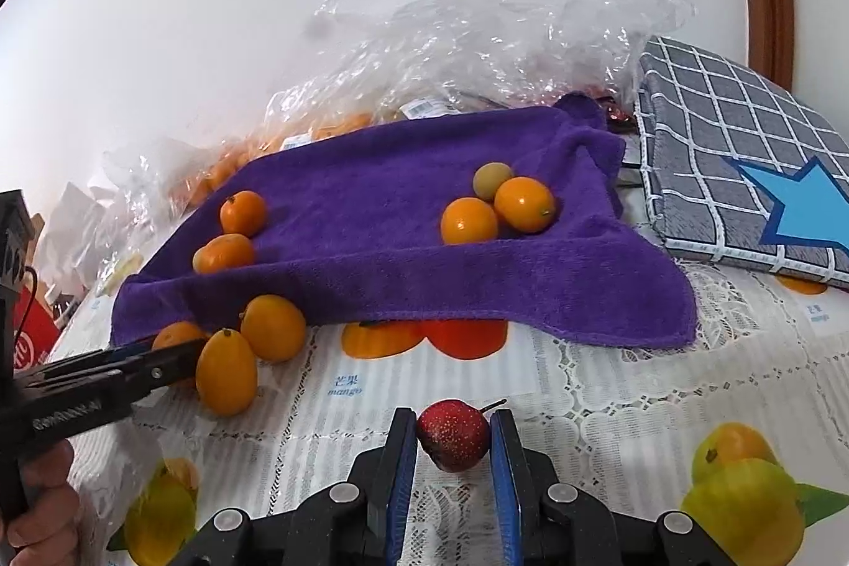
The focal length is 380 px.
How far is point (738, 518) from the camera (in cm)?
9.3
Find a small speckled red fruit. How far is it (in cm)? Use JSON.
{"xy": [454, 431], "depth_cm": 11.2}
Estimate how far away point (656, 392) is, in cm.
13.4
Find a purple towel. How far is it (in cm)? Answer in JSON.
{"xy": [350, 243], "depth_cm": 24.3}
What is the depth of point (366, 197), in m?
0.287
